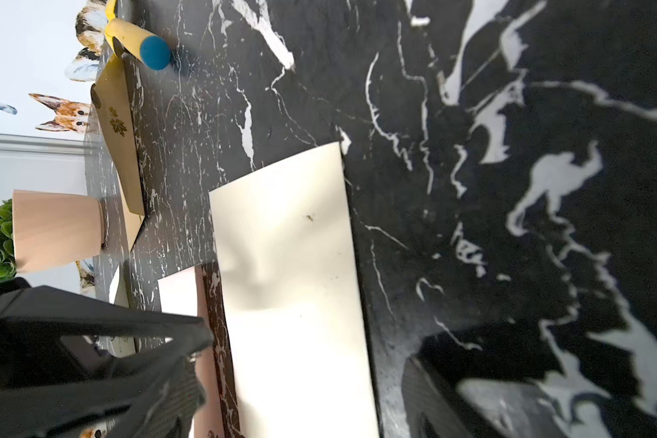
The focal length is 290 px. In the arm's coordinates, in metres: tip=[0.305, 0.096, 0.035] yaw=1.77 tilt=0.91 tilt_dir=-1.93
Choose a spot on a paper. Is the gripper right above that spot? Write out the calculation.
Paper: pixel (111, 102)
Where the gripper would land: (354, 342)
Gap right in the image ≈ -0.333 m
Gap up in the image ≈ 0.150 m
Image right, in the arm's axes = (cos(yaw), sin(yaw)) = (cos(1.77), sin(1.77)) = (-0.198, 0.980)
Image up, in the arm's axes = (-sin(yaw), cos(yaw)) = (-0.980, -0.198)
Move = gap right × image right + gap up × image up = -0.333 × (-0.198, 0.980) + 0.150 × (-0.980, -0.198) = (-0.081, -0.356) m
New position = tip + move = (0.305, 0.096) + (-0.081, -0.356) = (0.224, -0.260) m
Distance to move = √((-0.081)² + (-0.356)²) = 0.365 m
Lined up (within 0.02 m)? 0.365 ≥ 0.02, so no
